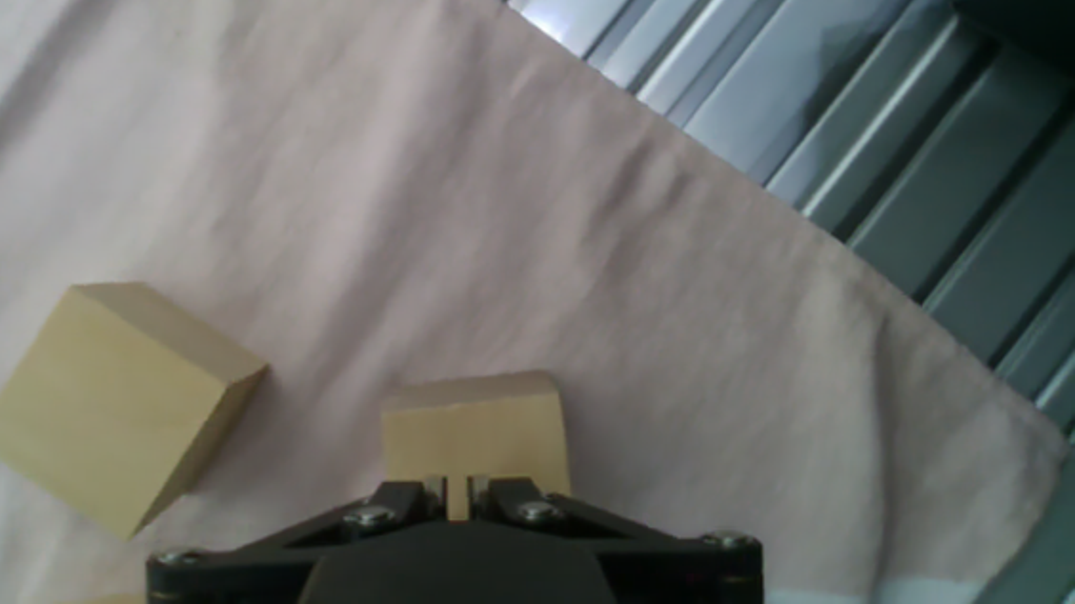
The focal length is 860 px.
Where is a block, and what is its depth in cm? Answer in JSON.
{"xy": [124, 397], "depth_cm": 27.6}
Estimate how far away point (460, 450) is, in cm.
28.0
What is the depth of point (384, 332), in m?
0.336
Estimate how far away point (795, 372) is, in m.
0.338
